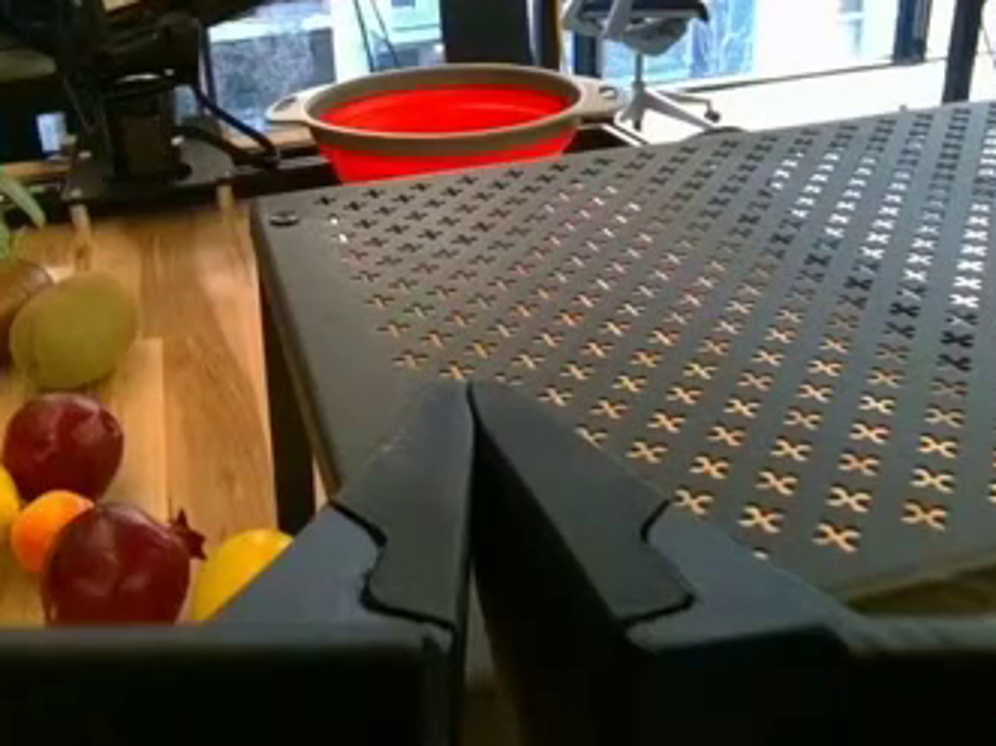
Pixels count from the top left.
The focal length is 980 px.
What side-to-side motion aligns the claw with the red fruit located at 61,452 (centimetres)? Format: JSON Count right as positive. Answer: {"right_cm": -14.5}
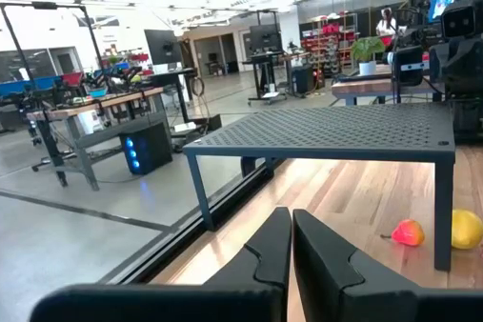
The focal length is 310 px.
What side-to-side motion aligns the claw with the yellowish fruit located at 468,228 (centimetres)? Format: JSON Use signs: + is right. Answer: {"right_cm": 21.9}
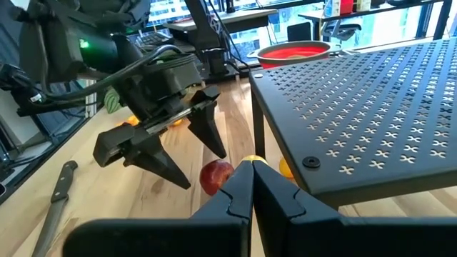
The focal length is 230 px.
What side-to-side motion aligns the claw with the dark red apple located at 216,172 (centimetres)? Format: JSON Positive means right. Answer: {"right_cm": -3.2}
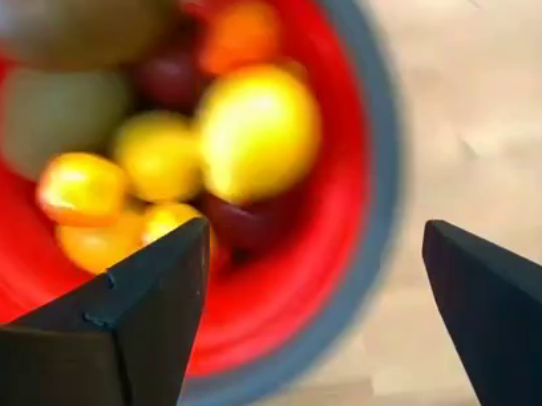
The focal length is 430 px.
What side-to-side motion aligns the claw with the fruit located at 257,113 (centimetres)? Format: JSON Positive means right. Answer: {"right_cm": -1.7}
